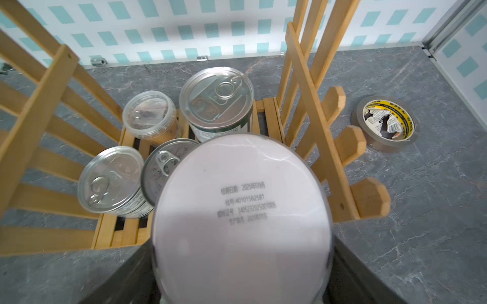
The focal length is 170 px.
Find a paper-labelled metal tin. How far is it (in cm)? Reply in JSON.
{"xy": [217, 93], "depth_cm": 18.0}
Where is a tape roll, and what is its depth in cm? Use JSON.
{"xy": [388, 121], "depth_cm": 29.6}
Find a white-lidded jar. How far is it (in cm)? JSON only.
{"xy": [149, 119], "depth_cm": 24.0}
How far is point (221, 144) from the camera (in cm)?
9.8
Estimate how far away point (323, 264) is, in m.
0.078
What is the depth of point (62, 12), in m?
0.351
